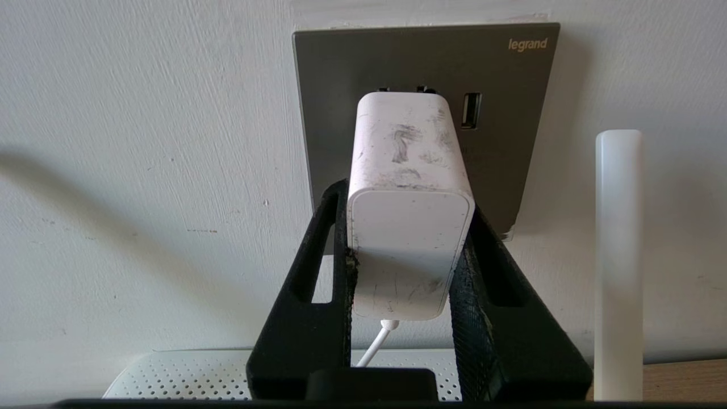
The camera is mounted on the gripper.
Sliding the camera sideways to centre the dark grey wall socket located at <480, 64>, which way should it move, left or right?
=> right
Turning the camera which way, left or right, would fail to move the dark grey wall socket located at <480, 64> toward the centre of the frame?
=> left
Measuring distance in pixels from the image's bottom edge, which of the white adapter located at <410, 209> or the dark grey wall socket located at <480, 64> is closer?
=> the white adapter
